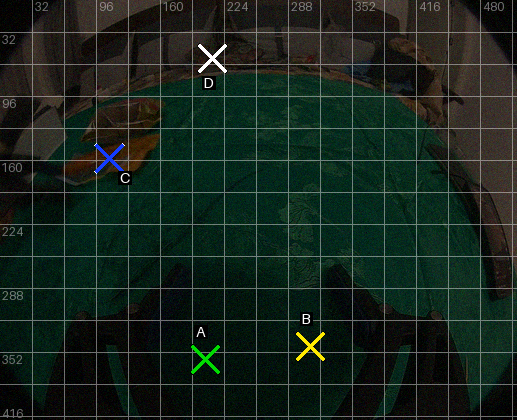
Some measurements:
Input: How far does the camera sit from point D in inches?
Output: About 31.6 inches
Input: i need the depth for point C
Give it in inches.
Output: About 7.7 inches
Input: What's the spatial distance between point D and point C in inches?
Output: About 38.3 inches
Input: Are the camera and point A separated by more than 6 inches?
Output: Nope
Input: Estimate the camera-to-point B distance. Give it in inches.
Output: About 3.6 inches
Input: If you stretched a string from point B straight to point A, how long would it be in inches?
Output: About 2.3 inches
